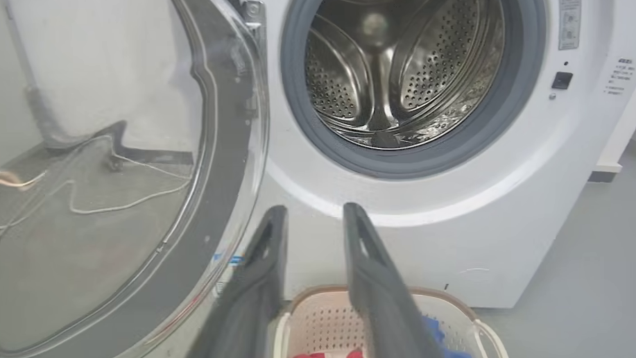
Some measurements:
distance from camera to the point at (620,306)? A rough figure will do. It's 71cm away.
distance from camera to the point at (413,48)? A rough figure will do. It's 79cm away.
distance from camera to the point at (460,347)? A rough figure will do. It's 51cm away.
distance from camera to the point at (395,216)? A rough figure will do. It's 56cm away.
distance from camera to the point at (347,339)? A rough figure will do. It's 57cm away.
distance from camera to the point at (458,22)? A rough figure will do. It's 76cm away.
